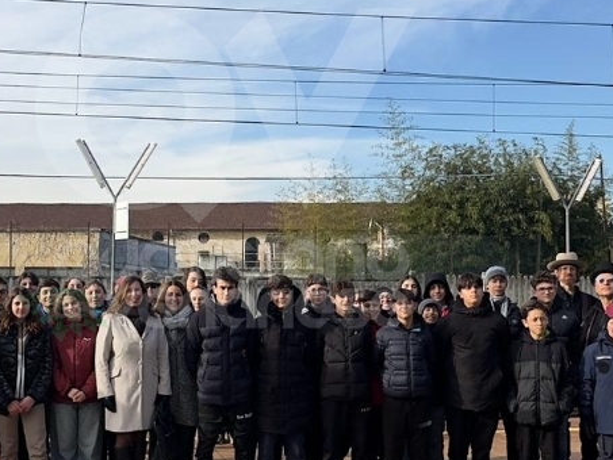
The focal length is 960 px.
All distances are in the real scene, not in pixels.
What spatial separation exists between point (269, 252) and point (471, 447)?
4907 centimetres

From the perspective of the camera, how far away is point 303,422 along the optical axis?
7293 millimetres

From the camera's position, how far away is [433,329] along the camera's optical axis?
25.2ft

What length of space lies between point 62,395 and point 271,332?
5.28 feet

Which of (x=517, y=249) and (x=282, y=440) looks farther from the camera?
(x=517, y=249)

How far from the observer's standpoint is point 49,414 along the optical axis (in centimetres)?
704

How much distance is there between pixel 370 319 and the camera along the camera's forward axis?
7.66m

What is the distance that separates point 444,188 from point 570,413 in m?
22.3

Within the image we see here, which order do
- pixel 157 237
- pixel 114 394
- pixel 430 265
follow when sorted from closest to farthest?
pixel 114 394 < pixel 430 265 < pixel 157 237

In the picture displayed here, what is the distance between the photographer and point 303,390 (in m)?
7.27

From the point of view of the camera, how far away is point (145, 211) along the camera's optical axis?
72684 mm

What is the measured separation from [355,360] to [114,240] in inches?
259

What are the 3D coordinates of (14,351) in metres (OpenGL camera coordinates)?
(-2.12, -0.88, -6.84)

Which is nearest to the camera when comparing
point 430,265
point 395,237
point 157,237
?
point 430,265

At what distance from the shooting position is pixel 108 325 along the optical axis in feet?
23.1

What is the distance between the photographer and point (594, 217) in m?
29.3

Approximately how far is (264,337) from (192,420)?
813 mm

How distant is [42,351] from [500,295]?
159 inches

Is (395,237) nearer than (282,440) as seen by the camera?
No

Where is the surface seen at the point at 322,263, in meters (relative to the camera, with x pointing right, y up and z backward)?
(0.39, -0.87, -25.74)

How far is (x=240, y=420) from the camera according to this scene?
283 inches

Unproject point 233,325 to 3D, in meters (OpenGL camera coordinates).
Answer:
(-0.55, -0.71, -7.18)

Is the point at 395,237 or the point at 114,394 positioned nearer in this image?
the point at 114,394
